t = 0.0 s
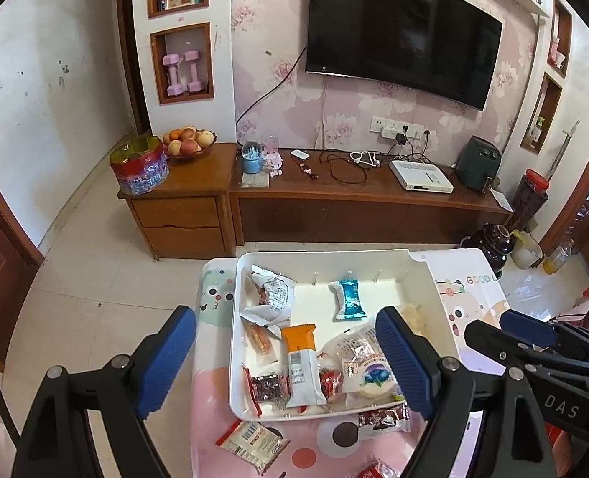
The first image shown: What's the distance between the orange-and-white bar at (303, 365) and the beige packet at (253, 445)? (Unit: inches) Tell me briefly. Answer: It comes to 5.4 inches.
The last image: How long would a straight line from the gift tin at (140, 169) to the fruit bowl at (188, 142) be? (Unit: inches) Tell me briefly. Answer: I'd say 10.3 inches.
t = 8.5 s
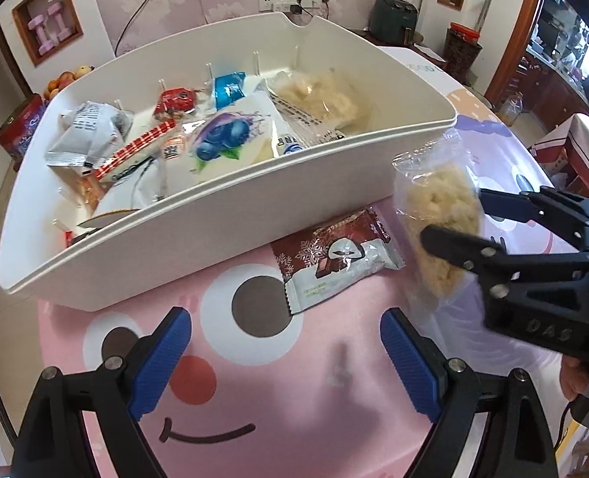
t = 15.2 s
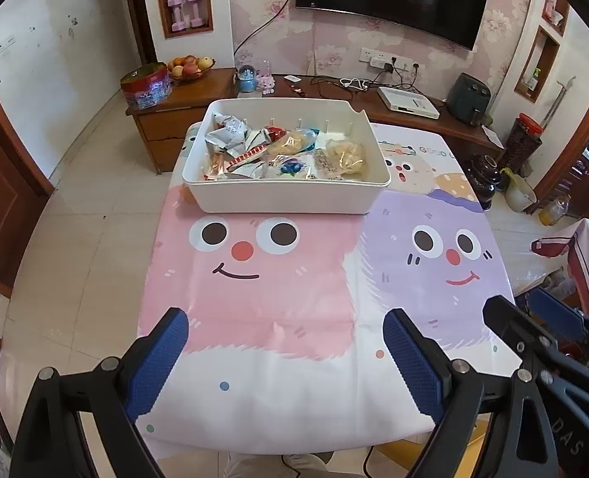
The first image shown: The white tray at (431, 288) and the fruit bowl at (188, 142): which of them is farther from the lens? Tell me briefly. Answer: The fruit bowl is deeper.
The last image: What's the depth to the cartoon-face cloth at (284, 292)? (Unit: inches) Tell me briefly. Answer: The depth is 14.1 inches.
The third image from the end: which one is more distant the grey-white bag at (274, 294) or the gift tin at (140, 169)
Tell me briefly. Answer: The gift tin, I'd say.
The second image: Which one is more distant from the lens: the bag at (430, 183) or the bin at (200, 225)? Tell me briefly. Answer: The bag is deeper.
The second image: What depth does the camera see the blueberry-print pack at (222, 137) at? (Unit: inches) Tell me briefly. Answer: Estimated at 5.0 inches.
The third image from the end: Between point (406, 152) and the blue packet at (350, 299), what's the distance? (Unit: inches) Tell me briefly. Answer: 52.0 inches
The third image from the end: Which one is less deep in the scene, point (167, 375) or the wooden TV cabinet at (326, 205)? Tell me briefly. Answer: The closer one is point (167, 375).
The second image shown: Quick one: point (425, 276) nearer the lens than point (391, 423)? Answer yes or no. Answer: no
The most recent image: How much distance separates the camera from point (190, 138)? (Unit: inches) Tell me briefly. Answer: 20.7 inches or so.
